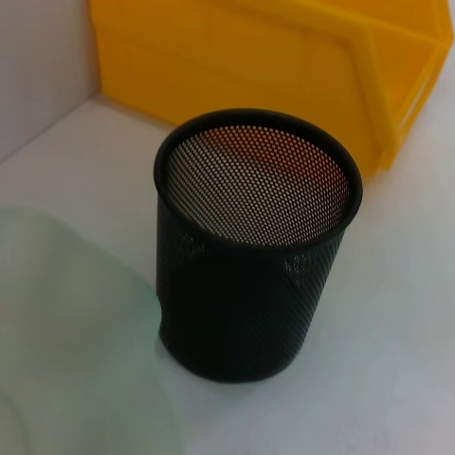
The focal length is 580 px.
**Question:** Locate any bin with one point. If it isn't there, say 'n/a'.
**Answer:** <275, 57>

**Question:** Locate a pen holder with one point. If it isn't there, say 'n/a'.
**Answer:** <255, 247>

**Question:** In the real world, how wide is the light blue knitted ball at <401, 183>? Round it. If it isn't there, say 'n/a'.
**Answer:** n/a

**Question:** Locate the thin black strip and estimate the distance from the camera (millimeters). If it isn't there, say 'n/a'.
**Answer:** n/a

